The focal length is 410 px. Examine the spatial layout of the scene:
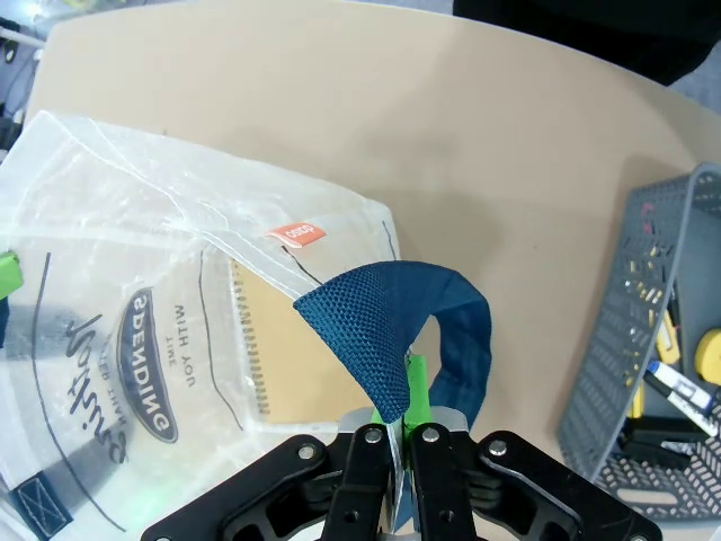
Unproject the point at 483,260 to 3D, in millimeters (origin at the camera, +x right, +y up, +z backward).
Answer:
(124, 21, -379)

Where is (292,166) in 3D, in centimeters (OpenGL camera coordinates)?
(-6.6, 12.4, -42.2)

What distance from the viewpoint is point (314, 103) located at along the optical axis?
16.10 inches

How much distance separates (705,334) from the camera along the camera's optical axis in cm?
31.7

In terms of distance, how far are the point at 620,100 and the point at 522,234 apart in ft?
0.591

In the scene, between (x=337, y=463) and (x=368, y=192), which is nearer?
(x=337, y=463)

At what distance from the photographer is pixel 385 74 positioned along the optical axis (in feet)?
1.266

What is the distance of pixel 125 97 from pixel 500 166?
499 millimetres

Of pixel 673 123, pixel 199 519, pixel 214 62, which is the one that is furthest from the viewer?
pixel 214 62

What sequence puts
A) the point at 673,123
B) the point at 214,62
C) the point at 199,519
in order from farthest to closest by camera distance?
the point at 214,62 > the point at 673,123 > the point at 199,519

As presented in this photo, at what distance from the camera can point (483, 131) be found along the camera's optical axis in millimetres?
366

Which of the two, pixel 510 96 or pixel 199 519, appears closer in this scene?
pixel 199 519

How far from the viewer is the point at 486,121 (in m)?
0.365

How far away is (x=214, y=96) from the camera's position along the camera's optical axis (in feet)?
1.442

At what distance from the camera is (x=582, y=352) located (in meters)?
0.361

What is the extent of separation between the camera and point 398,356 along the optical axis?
122 mm

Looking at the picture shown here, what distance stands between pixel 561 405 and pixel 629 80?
1.126 ft

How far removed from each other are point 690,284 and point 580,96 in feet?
0.727

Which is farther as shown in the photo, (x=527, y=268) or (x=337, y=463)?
(x=527, y=268)

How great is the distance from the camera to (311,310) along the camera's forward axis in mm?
110

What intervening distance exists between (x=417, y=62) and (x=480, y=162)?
0.405 ft

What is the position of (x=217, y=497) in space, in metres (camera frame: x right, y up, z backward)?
(-0.030, -0.047, -0.079)

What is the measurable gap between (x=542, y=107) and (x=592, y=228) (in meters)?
0.127
